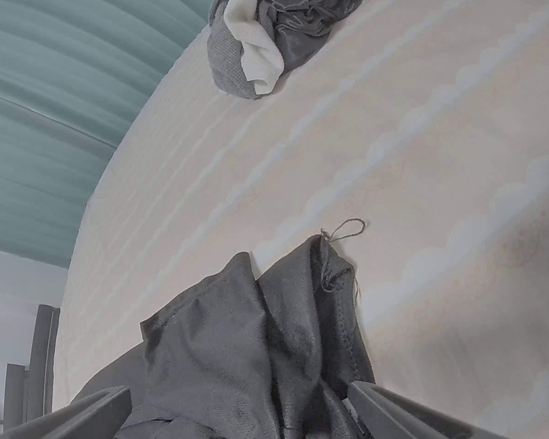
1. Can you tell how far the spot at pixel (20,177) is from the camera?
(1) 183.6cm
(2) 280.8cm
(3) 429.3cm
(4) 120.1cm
4
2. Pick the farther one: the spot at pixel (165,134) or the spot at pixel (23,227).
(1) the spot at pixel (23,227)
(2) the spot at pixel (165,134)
1
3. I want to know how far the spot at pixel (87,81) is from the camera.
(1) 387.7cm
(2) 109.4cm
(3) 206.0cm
2
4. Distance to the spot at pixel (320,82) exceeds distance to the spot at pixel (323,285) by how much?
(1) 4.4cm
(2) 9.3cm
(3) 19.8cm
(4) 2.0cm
2
